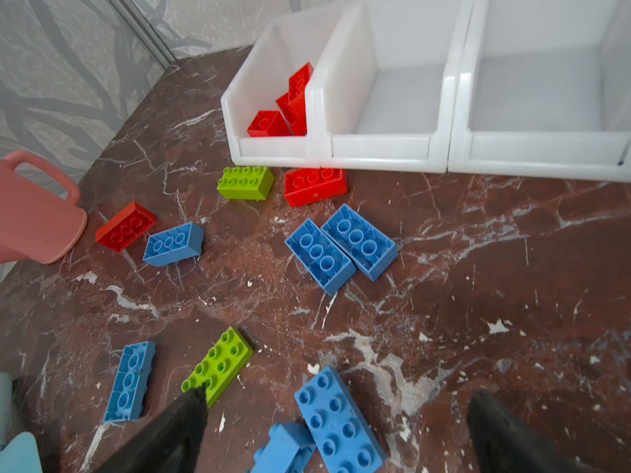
(1) Scanning the image like a line of Arabic text, which would you come to first, the red lego seen at <130, 224> or the studded blue lego seen at <352, 453>?
Solution: The studded blue lego
(2) If a spotlight sweeping sideways lit the studded blue lego seen at <352, 453> first and then the red lego seen at <130, 224>, which way was it moving, left or right?
Solution: Left
(3) With one ping from a sonar on the camera, would it pick up the echo off the red lego seen at <130, 224> before the one off the studded blue lego seen at <352, 453>?
Solution: No
(4) Dragging both straight at the camera, does the studded blue lego seen at <352, 453> reach it before the red lego seen at <130, 224>?
Solution: Yes
